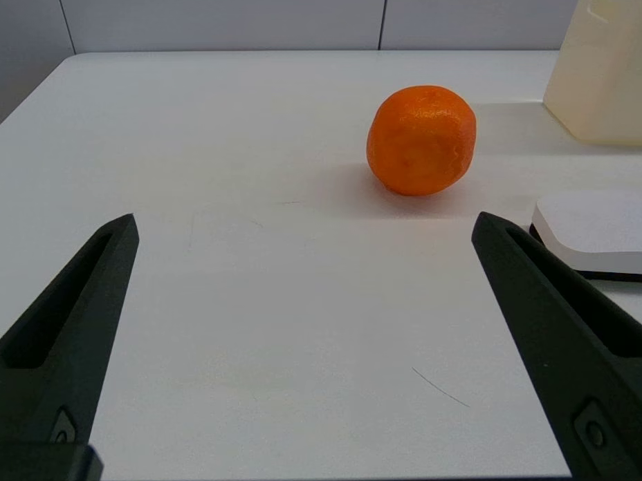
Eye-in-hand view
<question>How much jaw opening does the orange @ [423, 130] require? Reply in plain English.</question>
<answer>It measures about 71 millimetres.</answer>
